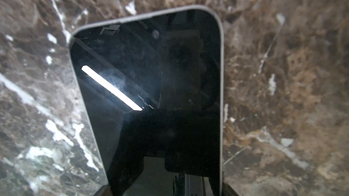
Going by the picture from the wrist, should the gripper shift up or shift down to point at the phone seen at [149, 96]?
Up
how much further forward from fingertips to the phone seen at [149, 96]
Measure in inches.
0.5 inches
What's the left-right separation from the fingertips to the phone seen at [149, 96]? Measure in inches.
Left 0.3 inches
